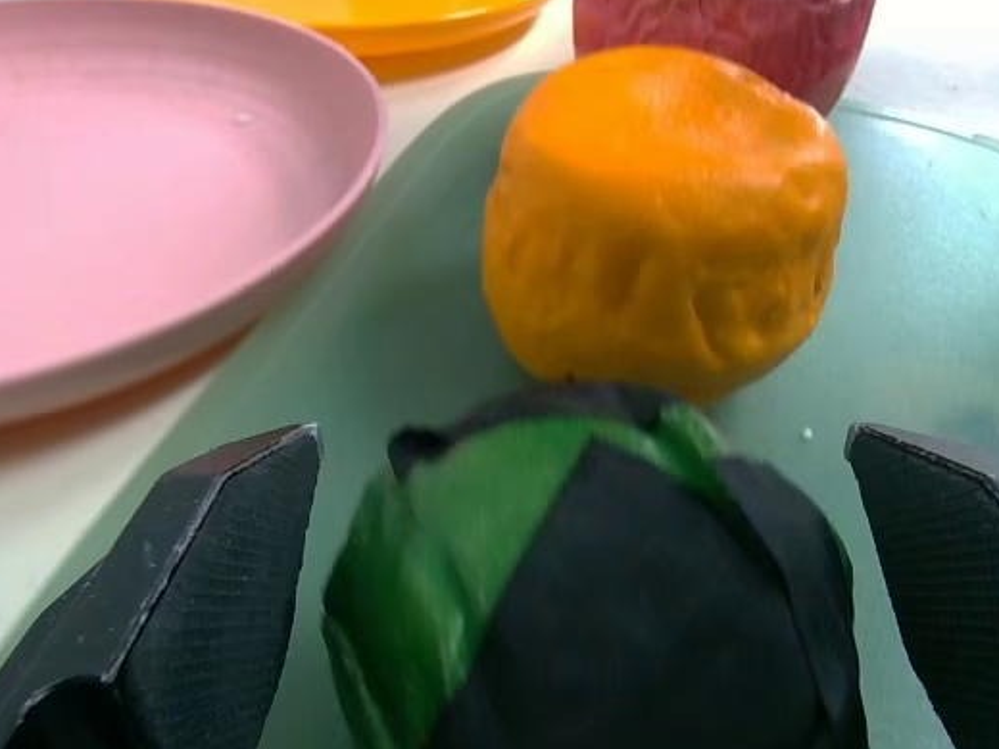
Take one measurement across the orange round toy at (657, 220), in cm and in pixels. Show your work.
Actual span ≈ 6.1 cm
Endpoints: (490, 195), (834, 247)
Apparent span = √((834 − 490)² + (247 − 195)²) = 348 px
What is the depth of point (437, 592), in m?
0.07
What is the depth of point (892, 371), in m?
0.17
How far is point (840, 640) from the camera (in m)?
0.07
